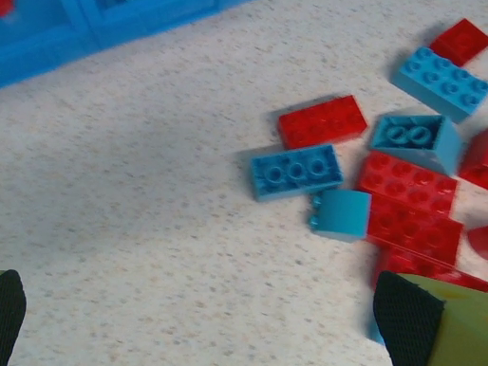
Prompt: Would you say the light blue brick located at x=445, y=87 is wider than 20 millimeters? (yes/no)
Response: Yes

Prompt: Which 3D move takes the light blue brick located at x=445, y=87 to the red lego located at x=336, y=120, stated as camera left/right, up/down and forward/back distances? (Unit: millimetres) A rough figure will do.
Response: Left: 85 millimeters, then down: 26 millimeters, then forward: 2 millimeters

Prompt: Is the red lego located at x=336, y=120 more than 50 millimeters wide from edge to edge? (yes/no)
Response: No

